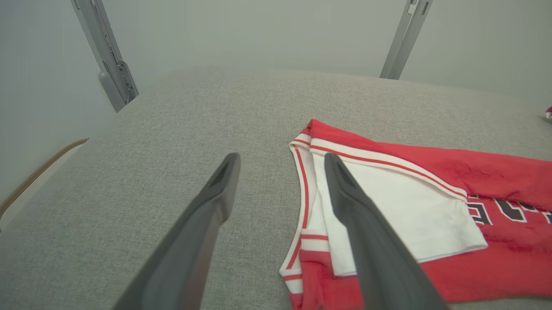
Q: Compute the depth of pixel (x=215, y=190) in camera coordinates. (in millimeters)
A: Roughly 80 millimeters
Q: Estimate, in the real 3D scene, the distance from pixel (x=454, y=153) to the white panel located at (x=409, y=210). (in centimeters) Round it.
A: Roughly 11 centimeters
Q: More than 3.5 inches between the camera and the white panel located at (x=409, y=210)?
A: Yes
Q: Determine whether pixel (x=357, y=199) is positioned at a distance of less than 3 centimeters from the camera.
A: No
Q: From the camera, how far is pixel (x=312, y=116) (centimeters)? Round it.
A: Roughly 31 centimeters
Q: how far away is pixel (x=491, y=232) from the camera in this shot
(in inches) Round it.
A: Roughly 7 inches
